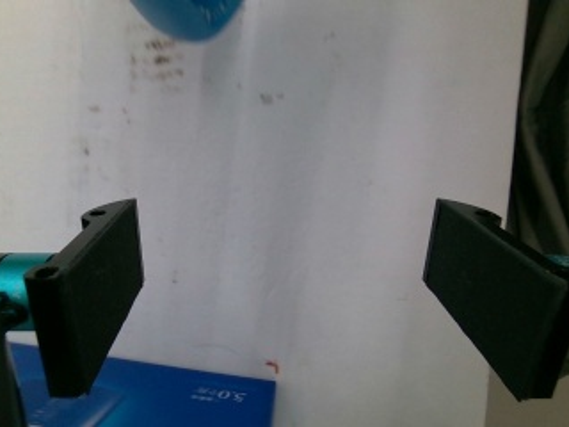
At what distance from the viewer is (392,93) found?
0.867 feet

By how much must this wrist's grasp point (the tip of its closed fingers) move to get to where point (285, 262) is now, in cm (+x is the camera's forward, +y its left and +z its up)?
(15.8, 0.0, -2.7)

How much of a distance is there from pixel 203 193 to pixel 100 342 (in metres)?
0.202

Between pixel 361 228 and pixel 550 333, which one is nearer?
pixel 550 333

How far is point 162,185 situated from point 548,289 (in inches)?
9.75

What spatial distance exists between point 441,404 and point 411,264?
100 millimetres

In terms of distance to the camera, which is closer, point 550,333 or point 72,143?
point 550,333

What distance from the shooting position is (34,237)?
277 mm

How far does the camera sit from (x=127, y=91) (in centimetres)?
26.9

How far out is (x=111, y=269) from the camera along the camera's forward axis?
0.081 metres

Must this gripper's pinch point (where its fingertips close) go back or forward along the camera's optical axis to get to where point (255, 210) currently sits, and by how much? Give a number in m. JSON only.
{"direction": "forward", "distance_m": 0.157}

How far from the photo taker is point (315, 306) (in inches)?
10.77

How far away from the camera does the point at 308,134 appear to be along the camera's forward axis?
0.267 metres

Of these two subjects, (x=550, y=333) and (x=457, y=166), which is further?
(x=457, y=166)

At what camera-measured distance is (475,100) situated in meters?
0.263

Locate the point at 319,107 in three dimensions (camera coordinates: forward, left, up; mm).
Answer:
(266, -23, 72)

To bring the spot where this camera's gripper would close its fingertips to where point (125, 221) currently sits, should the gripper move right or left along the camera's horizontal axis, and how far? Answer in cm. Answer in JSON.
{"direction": "left", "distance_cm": 3.8}

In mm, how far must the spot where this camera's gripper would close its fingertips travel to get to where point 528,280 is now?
62

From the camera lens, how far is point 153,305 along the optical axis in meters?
0.277

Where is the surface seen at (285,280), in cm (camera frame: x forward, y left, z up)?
(27.3, 0.0, -4.7)

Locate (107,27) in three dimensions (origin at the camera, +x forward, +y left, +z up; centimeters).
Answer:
(26.7, 12.8, 13.4)

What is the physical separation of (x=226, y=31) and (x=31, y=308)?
247 millimetres

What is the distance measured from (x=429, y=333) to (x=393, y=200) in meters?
0.095

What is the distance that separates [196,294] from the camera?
0.276 m

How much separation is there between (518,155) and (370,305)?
160mm
